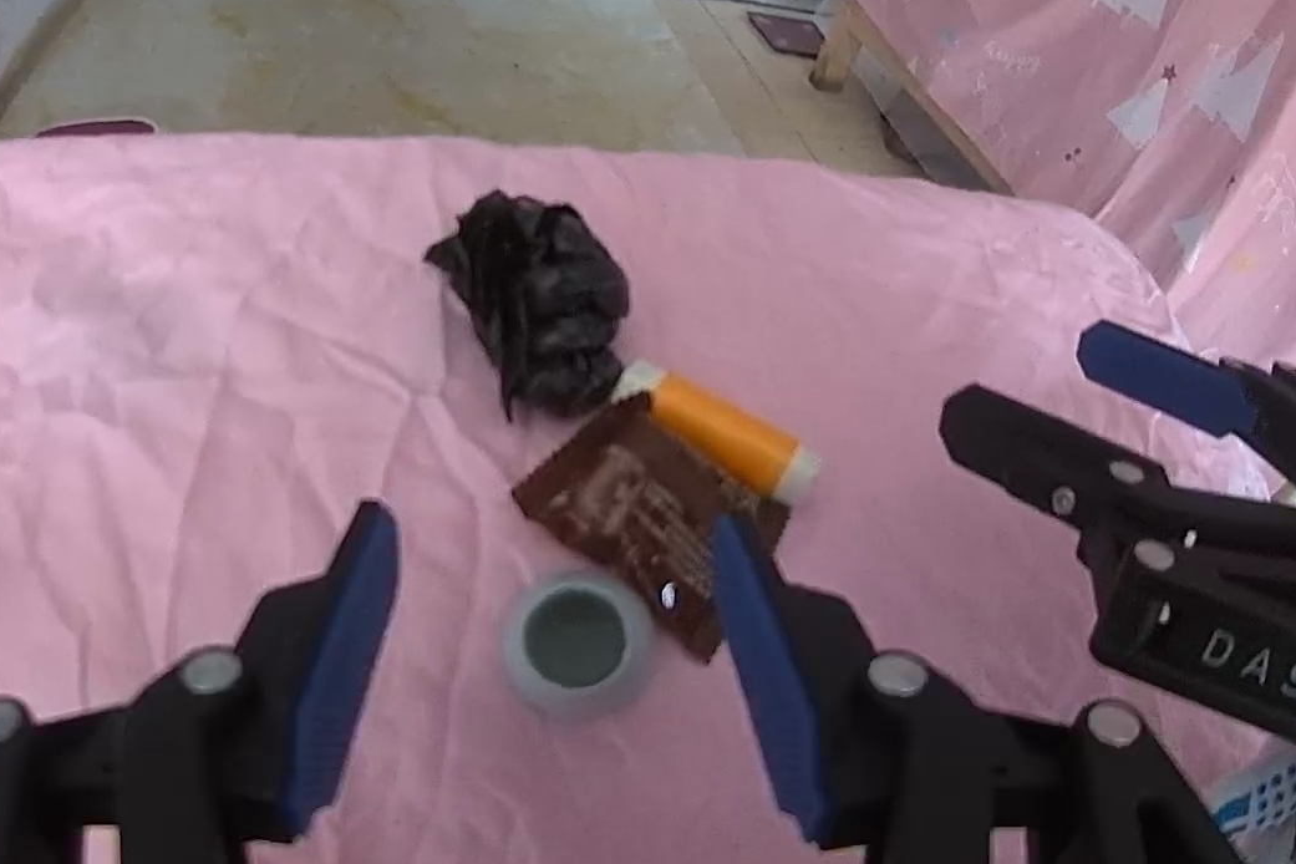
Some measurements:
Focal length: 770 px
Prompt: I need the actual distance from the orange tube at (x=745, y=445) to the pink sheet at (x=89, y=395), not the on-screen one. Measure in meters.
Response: 0.175 m

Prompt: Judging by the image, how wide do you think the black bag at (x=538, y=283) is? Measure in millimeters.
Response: 40 mm

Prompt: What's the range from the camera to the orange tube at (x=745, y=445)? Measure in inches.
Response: 7.4 in

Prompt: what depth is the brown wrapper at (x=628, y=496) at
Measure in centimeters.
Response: 17.2 cm

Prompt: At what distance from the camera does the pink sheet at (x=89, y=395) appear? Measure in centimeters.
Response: 18.2 cm

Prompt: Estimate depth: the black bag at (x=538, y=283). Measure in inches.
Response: 7.4 in

